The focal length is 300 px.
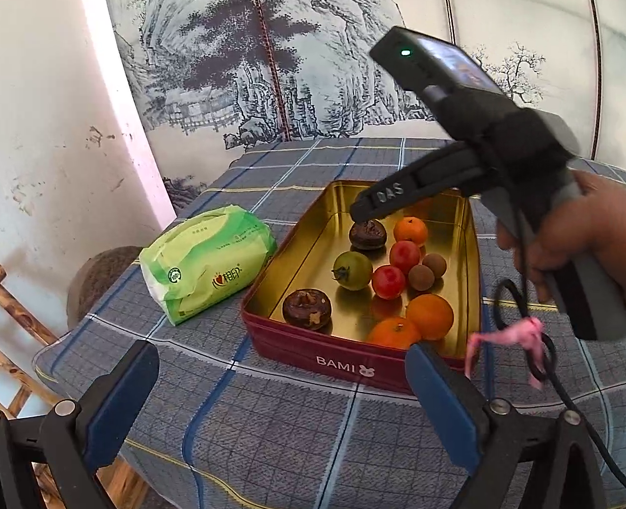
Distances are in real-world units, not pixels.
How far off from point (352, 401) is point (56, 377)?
0.310 meters

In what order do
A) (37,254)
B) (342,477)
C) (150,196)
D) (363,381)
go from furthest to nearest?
(150,196), (37,254), (363,381), (342,477)

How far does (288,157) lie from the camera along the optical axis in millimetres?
634

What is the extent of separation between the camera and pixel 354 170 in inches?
20.86

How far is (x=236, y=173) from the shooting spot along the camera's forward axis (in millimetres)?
596

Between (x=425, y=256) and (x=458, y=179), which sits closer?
(x=458, y=179)

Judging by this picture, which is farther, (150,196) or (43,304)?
(150,196)

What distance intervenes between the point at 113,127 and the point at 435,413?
1.124 meters

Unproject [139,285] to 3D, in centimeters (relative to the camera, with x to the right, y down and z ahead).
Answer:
(-21.5, 3.9, 33.3)

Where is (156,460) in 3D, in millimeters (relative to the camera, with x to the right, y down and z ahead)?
(-115, 159, 168)

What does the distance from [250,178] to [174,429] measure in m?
0.475

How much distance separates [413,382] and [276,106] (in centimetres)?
82.7

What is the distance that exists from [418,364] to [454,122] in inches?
4.32

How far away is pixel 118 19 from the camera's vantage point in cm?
58.6

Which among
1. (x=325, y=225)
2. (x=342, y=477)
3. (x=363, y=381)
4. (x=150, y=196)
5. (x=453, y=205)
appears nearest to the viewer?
(x=342, y=477)

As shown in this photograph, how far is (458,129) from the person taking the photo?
0.124 metres

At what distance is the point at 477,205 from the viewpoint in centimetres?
38.7

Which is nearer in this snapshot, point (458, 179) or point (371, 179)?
point (458, 179)

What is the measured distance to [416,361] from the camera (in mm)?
100

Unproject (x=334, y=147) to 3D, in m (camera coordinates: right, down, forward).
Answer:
(0.052, -0.240, 0.652)

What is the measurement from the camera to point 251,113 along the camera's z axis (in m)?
0.793

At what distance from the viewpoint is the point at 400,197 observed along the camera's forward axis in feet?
0.511

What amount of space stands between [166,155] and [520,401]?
108.6 centimetres
